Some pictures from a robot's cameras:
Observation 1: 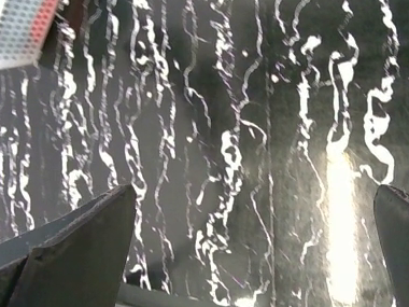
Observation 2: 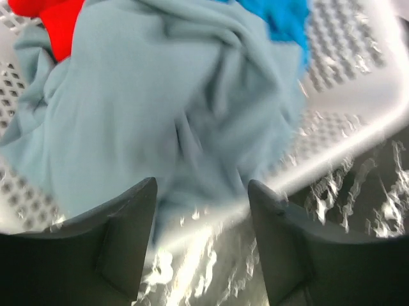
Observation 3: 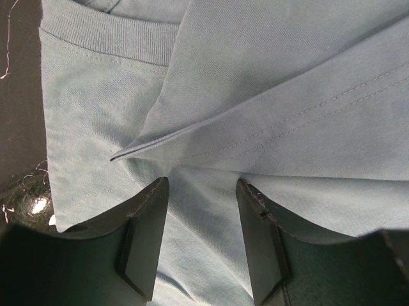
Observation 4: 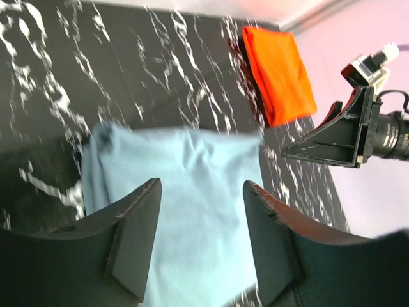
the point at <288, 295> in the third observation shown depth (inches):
2.7
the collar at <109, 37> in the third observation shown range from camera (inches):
5.5
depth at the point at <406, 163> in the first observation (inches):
14.2
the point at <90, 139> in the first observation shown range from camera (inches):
25.4
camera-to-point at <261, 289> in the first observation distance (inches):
18.3
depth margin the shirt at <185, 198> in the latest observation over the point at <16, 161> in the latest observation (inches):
3.9
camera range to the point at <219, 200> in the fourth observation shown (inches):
12.9
